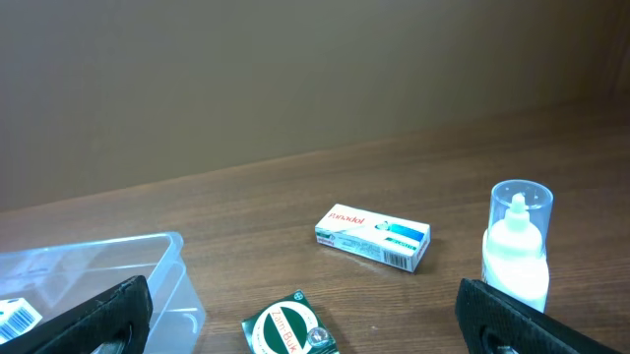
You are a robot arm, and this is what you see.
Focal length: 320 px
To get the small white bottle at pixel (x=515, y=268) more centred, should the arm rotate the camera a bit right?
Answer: Yes.
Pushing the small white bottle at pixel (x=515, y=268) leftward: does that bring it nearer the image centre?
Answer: Yes.
